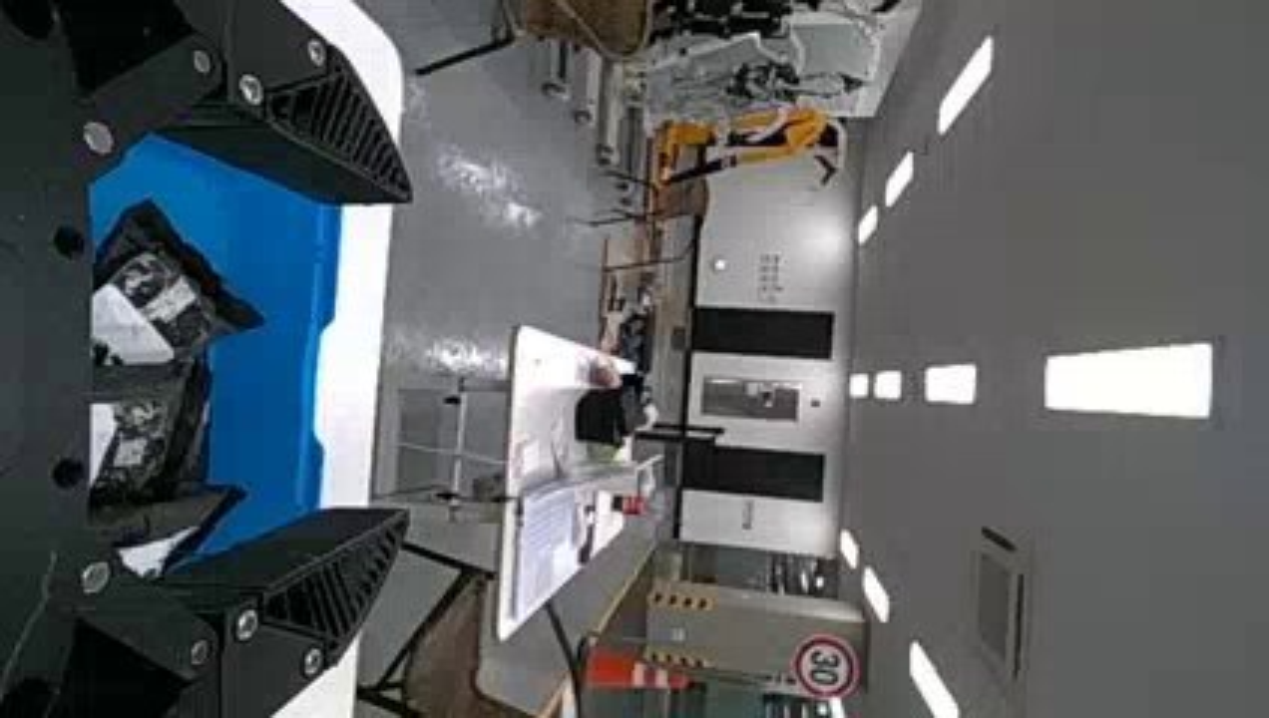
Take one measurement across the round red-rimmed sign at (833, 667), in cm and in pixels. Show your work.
Actual size ≈ 45.8 cm
Opposite edges: (794, 667), (857, 667)
Size in pixels = 857 - 794 = 63 px
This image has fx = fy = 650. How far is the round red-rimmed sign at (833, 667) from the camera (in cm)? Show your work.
Depth = focal length * actual size / size in pixels = 650 * 45.8 / 63 = 472.5 cm
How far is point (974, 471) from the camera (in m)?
4.407
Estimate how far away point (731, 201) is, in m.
9.303
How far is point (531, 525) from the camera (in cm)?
131.7
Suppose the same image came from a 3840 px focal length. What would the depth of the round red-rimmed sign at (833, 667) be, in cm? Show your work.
Depth = focal length * actual size / size in pixels = 3840 * 45.8 / 63 = 2791.6 cm
